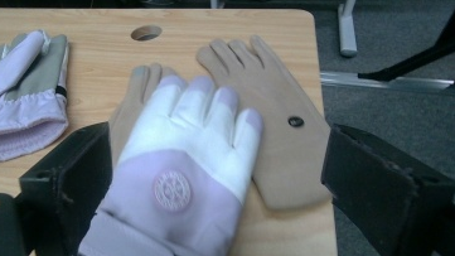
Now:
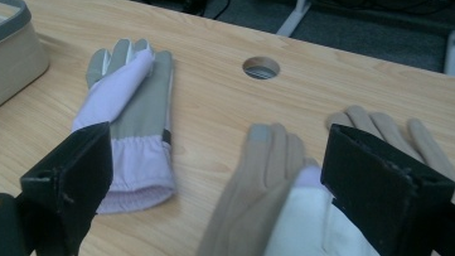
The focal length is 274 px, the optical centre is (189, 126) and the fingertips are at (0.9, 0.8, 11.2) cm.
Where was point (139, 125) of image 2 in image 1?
[35, 87]
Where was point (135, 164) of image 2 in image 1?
[29, 110]
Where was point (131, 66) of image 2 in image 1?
[22, 45]
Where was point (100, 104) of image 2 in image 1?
out of view
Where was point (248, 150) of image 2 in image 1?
[130, 85]
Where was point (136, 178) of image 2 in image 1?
[29, 117]
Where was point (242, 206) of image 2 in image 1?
[124, 121]
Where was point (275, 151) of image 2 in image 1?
[151, 80]
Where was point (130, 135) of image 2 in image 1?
[26, 94]
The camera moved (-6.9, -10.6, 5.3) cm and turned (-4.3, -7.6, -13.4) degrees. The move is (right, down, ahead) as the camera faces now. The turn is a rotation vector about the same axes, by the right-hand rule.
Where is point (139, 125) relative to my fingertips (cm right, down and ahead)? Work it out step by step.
Match in image 1: (35, 87)
Lens distortion: small
Corrected for the turn = (35, 87) rotated by (4.3, 7.6, 13.4) degrees = (92, 40)
Shift in y = 40 − 125 = -85 px
Pixels from centre = 40 − 126 = -86 px
Depth = (focal length × move down − pixels from centre × move ahead) / shift = (274 × (-10.6) − (-86) × 5.3) / (-85) = (-2904.4 − (-455.8)) / (-85) = -2448.6 / (-85) = 28.8 cm
Right of the camera = (x − centre x) × depth / focal length = (139 − 189) × 28.8 / 274 = -5.3 cm
Down from the camera = (y − centre y) × depth / focal length = (125 − 126) × 28.8 / 274 = -0.1 cm
From the fingertips = (right, down, depth) − fingertips = (-5.3, -0.1, 28.8) − (0.9, 0.8, 11.2) = (-6.2, -0.9, 17.6) cm
Between the fingers? no
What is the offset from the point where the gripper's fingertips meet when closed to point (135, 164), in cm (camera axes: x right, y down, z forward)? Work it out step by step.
Match in image 1: (29, 110)
Lens distortion: small
Corrected for the turn = (29, 110) rotated by (4.3, 7.6, 13.4) degrees = (82, 60)
Shift in y = 60 − 164 = -104 px
Pixels from centre = 60 − 126 = -66 px
Depth = (focal length × move down − pixels from centre × move ahead) / shift = (274 × (-10.6) − (-66) × 5.3) / (-104) = (-2904.4 − (-349.8)) / (-104) = -2554.6 / (-104) = 24.6 cm
Right of the camera = (x − centre x) × depth / focal length = (135 − 189) × 24.6 / 274 = -4.8 cm
Down from the camera = (y − centre y) × depth / focal length = (164 − 126) × 24.6 / 274 = 3.4 cm
From the fingertips = (right, down, depth) − fingertips = (-4.8, 3.4, 24.6) − (0.9, 0.8, 11.2) = (-5.7, 2.6, 13.4) cm
Between the fingers? no
